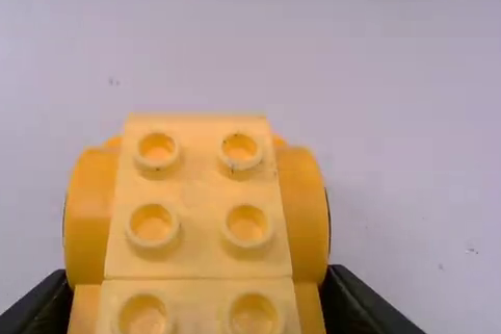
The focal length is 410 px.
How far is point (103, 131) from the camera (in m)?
0.136
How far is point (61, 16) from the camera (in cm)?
17.5
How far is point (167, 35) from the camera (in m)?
0.166
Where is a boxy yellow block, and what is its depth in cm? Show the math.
Pixel: (198, 212)
Edge pixels: (114, 196), (280, 196)
Size in pixels = 280 - 114 = 166 px
Real size ≈ 2.9 cm
Distance = focal length * real size / size in pixels = 410 * 2.9 / 166 = 7.2 cm
